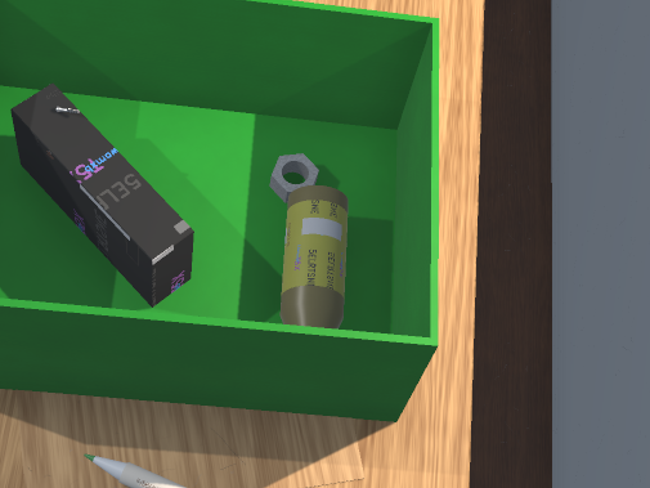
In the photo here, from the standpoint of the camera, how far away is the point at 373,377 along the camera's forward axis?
0.948 metres

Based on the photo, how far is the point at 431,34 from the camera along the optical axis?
102.0 centimetres

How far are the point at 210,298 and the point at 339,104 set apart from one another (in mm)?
223

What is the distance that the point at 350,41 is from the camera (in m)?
1.051

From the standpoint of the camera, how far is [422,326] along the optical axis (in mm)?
925

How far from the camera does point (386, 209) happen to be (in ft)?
3.700

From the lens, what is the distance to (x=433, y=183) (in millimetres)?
950

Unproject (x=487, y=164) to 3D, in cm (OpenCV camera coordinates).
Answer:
(26.6, -13.1, 199.2)

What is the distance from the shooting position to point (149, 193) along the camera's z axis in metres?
1.000

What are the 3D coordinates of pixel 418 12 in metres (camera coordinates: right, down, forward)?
(0.096, -0.237, 1.243)

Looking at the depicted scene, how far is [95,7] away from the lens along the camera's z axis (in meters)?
1.026

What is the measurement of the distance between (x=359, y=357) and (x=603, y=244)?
0.838 m

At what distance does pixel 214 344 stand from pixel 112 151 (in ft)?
0.689

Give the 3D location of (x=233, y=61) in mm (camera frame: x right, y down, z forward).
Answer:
(-81, -163, 1084)

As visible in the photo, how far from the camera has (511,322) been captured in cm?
186.4
